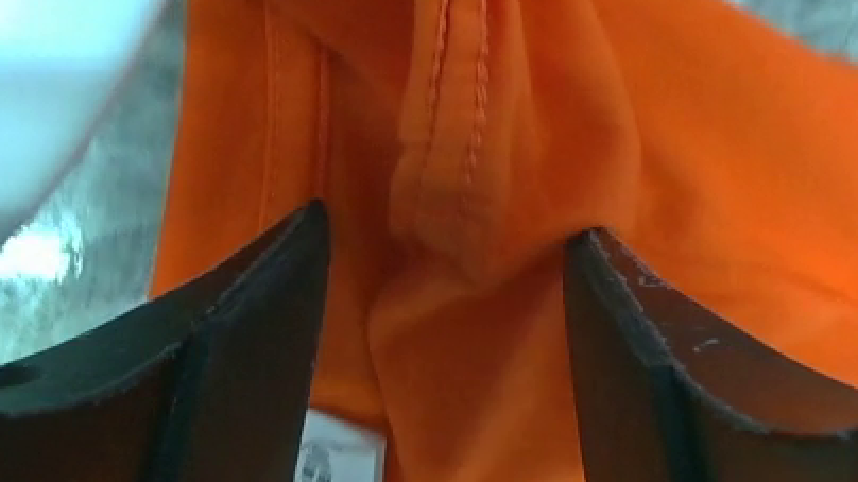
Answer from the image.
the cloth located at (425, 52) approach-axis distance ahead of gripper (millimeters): 16
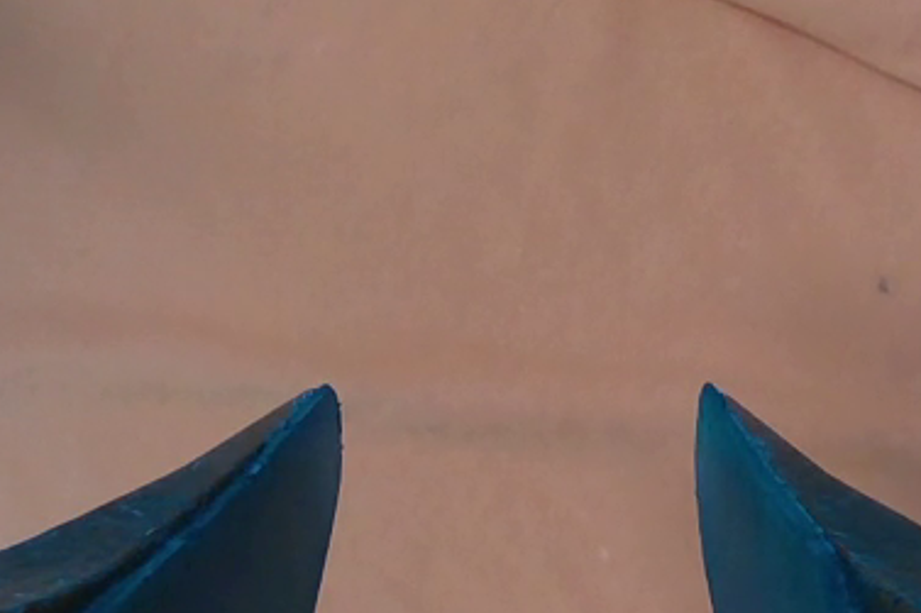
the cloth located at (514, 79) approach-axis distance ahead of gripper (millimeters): 125
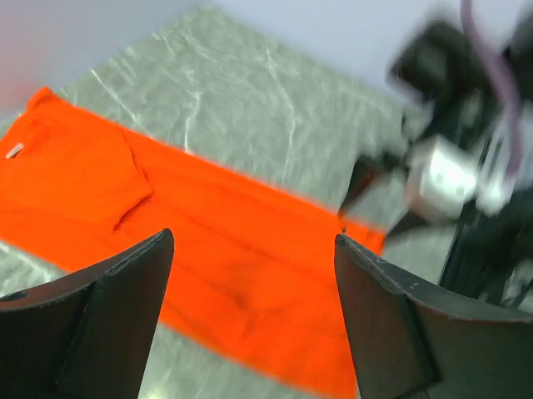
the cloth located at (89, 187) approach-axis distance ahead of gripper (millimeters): 228
